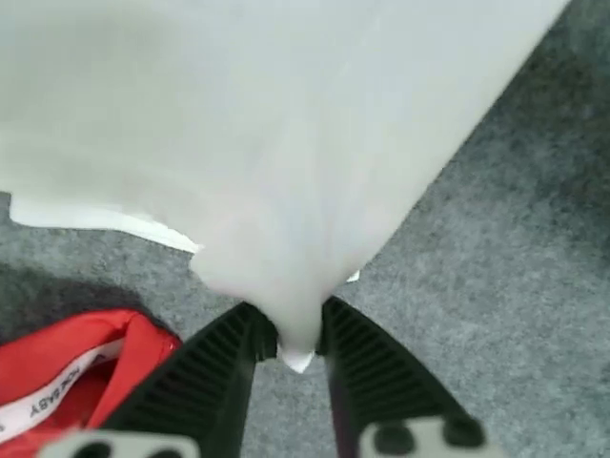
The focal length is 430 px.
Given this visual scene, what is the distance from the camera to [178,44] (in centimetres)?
14.9

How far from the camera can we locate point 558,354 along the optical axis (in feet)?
0.692

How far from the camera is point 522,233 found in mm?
183

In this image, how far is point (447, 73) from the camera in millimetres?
162

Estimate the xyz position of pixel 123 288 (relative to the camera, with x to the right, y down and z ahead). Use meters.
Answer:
(-0.073, 0.024, 0.175)

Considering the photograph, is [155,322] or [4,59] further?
[155,322]

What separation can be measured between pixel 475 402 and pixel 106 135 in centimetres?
21.0

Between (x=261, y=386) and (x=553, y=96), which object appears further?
(x=261, y=386)

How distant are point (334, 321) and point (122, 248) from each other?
92mm

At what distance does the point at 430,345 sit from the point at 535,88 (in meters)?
0.118

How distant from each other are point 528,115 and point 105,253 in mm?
171

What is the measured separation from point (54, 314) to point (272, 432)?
0.115m

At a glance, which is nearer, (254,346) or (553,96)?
(254,346)

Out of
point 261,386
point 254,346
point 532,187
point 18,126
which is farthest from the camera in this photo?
point 261,386

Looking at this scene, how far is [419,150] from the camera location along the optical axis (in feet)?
0.556

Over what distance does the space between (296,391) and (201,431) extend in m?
0.122

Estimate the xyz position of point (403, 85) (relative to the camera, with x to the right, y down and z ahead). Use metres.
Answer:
(0.038, -0.055, 0.163)

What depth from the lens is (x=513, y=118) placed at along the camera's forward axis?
0.537 ft

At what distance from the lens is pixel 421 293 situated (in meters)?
0.190

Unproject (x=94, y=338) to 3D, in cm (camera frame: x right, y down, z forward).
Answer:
(-7.7, 4.0, 15.9)

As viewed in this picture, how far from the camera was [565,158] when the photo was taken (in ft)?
0.565

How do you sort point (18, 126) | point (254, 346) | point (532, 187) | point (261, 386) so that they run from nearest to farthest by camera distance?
point (254, 346)
point (18, 126)
point (532, 187)
point (261, 386)

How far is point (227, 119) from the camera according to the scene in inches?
6.30
